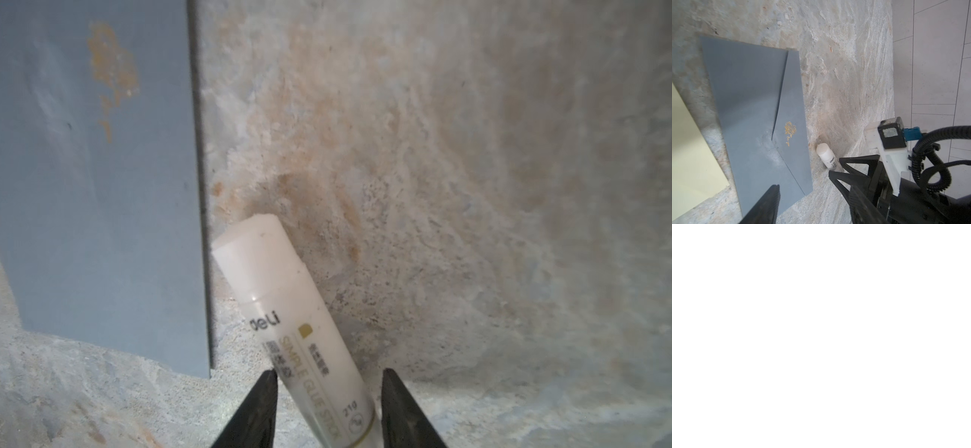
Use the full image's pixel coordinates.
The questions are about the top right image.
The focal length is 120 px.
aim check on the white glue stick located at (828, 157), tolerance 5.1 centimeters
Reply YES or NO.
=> NO.
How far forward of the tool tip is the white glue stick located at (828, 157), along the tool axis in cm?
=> 11.3
